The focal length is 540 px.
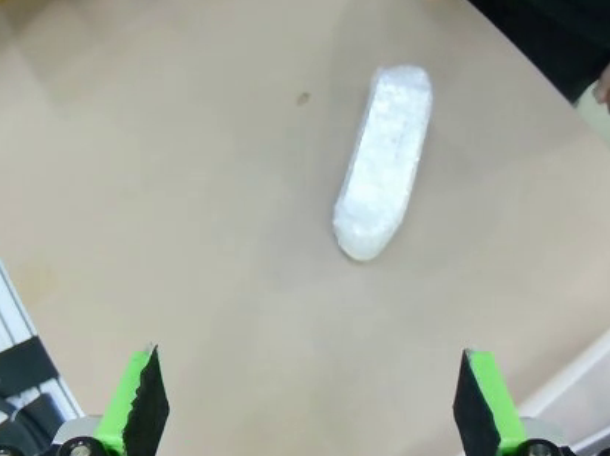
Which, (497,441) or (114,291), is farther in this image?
(114,291)

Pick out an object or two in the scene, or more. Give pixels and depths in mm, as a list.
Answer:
- bubble-wrapped clock [383, 161]: 438 mm

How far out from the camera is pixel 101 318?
0.480 m

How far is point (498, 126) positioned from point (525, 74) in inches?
3.14

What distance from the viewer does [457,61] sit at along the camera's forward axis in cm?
55.4

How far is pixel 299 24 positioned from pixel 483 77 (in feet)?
0.698

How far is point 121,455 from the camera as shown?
3.86 inches

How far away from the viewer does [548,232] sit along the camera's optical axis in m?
0.500

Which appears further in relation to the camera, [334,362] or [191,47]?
[191,47]

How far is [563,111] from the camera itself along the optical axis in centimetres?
53.7

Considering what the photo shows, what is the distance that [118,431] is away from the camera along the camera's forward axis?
3.98 inches

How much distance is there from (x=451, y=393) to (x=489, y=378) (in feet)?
1.210

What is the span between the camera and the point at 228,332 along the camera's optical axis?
476 millimetres

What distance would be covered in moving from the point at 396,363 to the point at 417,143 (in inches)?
7.67

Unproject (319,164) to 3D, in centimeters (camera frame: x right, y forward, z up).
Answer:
(1.5, 52.1, 6.2)

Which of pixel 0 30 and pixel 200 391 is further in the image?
pixel 0 30

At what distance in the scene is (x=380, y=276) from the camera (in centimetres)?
49.0

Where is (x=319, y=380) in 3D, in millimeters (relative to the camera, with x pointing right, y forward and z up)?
(14, 464, -135)
